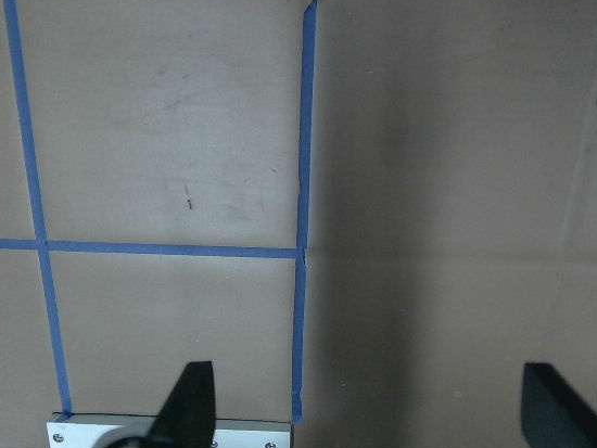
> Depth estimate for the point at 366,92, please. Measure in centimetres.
41.8 cm
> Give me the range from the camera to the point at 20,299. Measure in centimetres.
50.0 cm
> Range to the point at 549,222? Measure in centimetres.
44.9 cm
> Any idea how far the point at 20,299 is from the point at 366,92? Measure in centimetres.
38.0 cm
